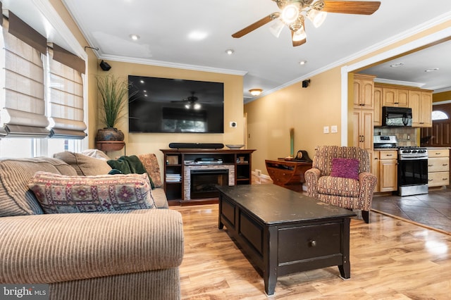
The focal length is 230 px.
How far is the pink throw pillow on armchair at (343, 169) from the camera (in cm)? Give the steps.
Opposite edges: (331, 168), (359, 168)
Actual size ≈ 36.8 cm
Size in the image = 359 - 331 = 28 px
Depth = focal length × actual size / size in the image = 230 × 36.8 / 28 = 302.3 cm
